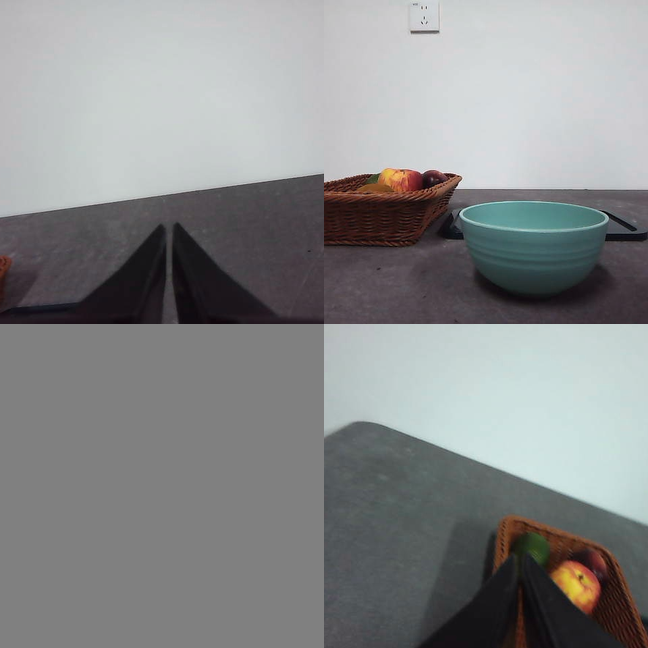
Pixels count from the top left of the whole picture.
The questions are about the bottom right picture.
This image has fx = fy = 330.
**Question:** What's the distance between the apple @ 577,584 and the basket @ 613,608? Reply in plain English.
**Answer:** I get 8.8cm.

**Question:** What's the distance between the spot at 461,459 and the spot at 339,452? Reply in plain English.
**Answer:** I get 25.3cm.

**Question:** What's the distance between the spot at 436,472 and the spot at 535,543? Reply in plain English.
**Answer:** I get 29.7cm.

